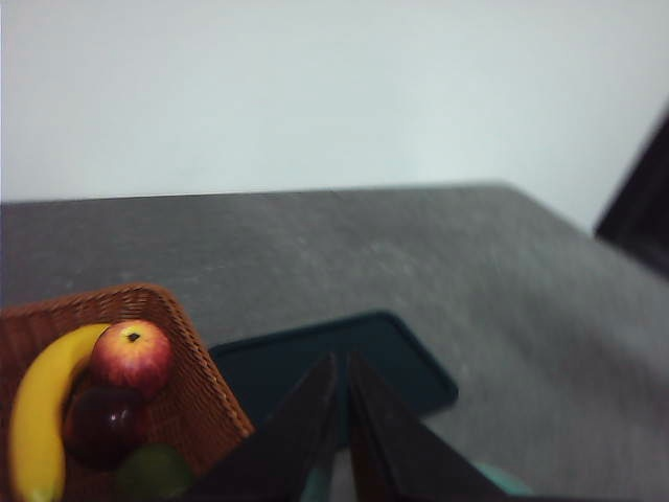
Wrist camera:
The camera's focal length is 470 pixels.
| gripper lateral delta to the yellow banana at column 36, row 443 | 24 centimeters left. |
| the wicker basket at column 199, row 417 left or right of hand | Left. |
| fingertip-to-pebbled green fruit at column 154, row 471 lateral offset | 14 centimeters left. |
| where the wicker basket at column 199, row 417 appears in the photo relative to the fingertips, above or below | Below. |
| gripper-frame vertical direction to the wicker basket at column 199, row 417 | Down. |
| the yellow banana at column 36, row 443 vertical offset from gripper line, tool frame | 20 centimeters down. |
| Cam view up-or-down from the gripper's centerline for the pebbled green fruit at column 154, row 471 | Down. |
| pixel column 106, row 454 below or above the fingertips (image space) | Below. |
